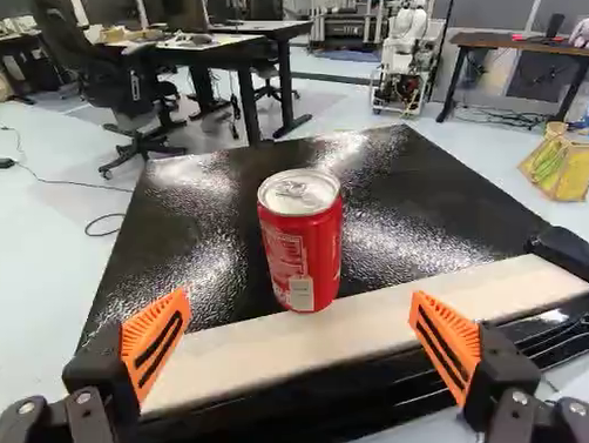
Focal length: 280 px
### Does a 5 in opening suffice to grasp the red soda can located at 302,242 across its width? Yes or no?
Yes.

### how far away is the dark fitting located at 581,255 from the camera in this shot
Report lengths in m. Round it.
I'd estimate 0.25 m.

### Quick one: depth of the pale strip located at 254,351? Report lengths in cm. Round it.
Roughly 21 cm.

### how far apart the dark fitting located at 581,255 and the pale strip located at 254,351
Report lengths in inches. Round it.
12 in or so.

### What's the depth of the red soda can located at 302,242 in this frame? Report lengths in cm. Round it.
Estimated at 18 cm.

